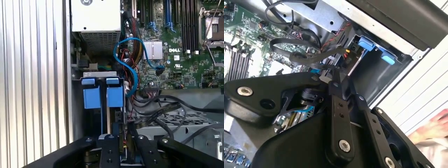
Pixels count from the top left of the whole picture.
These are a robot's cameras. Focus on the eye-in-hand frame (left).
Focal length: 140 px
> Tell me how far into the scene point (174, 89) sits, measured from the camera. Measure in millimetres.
Measured from the camera, point (174, 89) is 327 millimetres away.
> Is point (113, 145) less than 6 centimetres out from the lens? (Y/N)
N.
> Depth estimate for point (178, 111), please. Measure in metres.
Along the camera's viewing axis, point (178, 111) is 0.335 metres out.
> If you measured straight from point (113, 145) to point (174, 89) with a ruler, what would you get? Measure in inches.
Between point (113, 145) and point (174, 89), the distance is 10.8 inches.
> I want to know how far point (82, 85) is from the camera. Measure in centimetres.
In camera coordinates, point (82, 85) has a depth of 18.2 centimetres.
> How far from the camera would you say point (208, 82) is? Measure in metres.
The distance between the lens and point (208, 82) is 0.331 metres.
